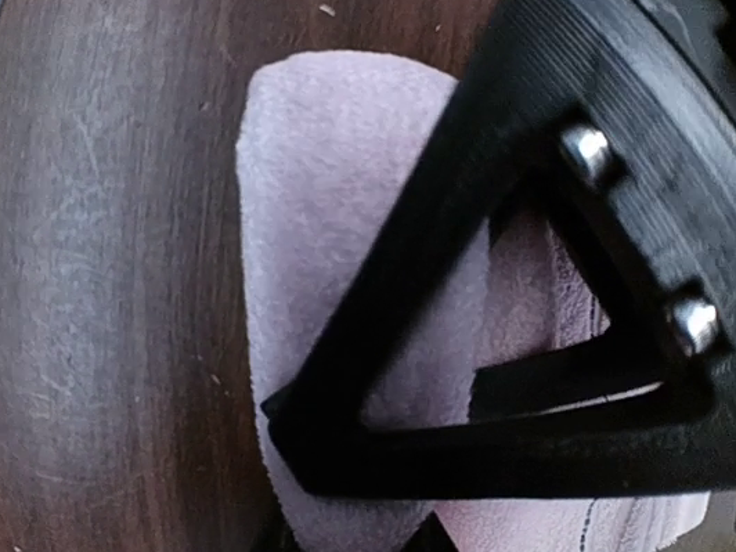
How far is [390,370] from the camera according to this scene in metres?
0.073

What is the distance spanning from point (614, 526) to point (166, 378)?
155mm

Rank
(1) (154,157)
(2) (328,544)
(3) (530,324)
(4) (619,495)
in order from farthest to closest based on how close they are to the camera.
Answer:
(3) (530,324)
(1) (154,157)
(2) (328,544)
(4) (619,495)

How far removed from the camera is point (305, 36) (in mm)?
104

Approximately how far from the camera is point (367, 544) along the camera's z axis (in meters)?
0.075

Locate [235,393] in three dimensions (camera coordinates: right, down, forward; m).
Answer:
(-0.031, 0.028, 0.105)

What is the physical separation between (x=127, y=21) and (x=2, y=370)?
0.088m

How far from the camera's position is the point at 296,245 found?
7.4cm

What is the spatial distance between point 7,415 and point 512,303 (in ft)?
0.424

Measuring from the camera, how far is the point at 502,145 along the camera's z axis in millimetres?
49

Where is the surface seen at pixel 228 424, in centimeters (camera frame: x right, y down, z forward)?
(-3.3, 3.6, 10.5)

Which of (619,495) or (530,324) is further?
(530,324)

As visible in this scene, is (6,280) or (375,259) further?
(6,280)

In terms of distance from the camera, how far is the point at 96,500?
95 millimetres

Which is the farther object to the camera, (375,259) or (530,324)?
(530,324)

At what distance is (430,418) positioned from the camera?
80 millimetres

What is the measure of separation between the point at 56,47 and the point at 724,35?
0.125m

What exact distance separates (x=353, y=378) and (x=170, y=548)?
0.274 ft

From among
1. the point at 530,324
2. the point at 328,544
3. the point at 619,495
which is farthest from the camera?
the point at 530,324

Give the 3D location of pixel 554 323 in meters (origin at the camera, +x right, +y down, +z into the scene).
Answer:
(0.050, 0.013, 0.120)

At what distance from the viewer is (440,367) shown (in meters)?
0.079

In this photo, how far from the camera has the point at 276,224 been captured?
0.075 m

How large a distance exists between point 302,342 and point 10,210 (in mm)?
76
